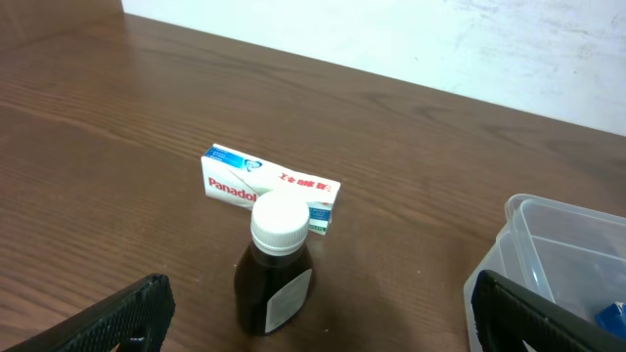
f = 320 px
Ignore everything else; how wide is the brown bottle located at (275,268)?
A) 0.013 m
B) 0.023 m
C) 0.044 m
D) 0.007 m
C
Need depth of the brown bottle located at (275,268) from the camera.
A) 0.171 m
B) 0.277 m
A
